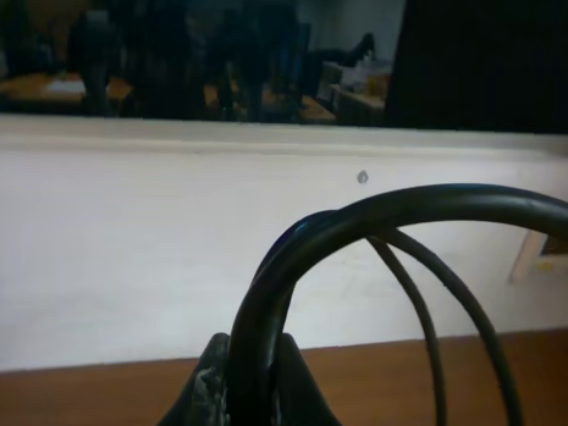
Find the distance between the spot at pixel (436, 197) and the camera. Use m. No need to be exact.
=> about 0.08 meters
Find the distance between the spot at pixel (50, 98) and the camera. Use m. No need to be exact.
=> about 0.49 meters
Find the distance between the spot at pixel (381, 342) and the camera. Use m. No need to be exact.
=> about 0.76 meters
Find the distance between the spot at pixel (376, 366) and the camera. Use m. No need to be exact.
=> about 0.70 meters
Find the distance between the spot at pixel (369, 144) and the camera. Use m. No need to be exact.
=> about 0.58 meters
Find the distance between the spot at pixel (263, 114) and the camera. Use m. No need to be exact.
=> about 0.56 meters
